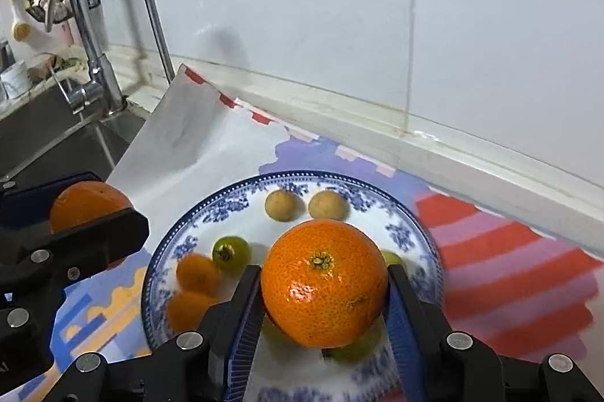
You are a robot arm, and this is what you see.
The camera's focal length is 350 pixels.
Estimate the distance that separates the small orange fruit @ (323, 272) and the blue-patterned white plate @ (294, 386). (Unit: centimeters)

Looks like 12.8cm.

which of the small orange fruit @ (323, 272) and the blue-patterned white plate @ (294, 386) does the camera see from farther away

I think the blue-patterned white plate.

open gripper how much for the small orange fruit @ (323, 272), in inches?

Maybe 1.6in.

